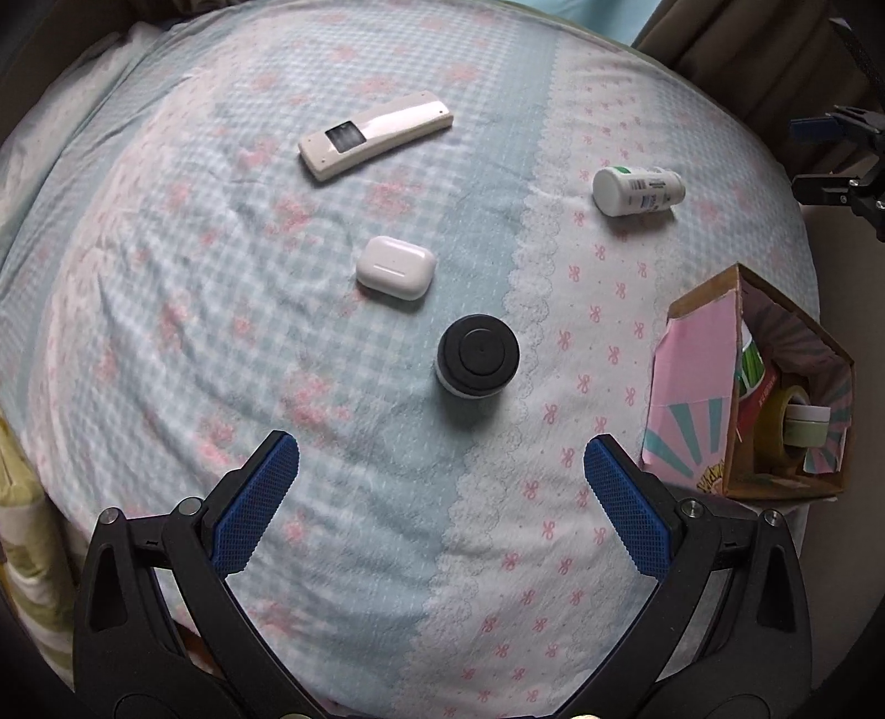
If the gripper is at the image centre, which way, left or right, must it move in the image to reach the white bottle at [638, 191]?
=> right
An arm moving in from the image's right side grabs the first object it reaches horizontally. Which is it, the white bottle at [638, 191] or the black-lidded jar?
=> the white bottle
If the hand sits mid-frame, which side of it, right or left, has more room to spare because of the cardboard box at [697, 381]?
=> left
